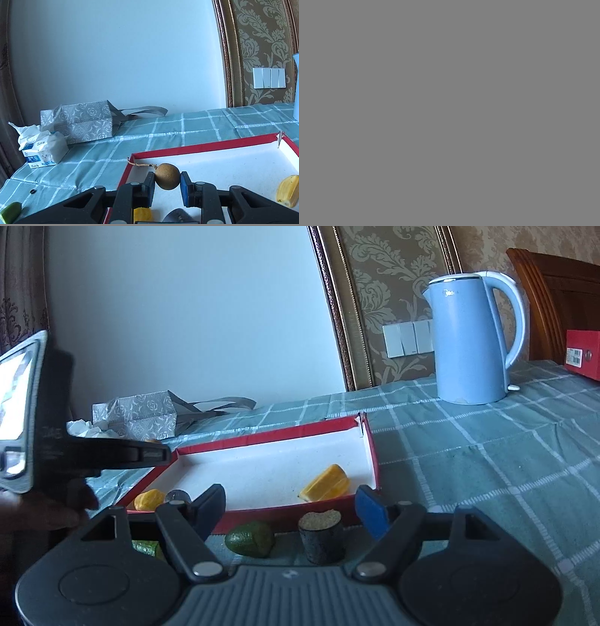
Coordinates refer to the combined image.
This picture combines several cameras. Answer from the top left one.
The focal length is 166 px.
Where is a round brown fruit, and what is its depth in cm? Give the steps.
Location: (167, 173)
Edges: (167, 163), (167, 190)
Span in the image = 190 - 163 = 27 px
Real span ≈ 2.4 cm
Depth = focal length * real span / span in the image = 166 * 2.4 / 27 = 14.8 cm
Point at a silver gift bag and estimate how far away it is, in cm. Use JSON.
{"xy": [81, 122], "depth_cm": 48.7}
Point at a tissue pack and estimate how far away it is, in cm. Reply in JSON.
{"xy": [43, 152], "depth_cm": 37.0}
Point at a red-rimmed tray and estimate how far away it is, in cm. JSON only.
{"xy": [204, 146], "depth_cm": 31.3}
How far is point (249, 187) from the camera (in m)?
0.23
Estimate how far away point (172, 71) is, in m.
0.68
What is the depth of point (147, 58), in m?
0.66
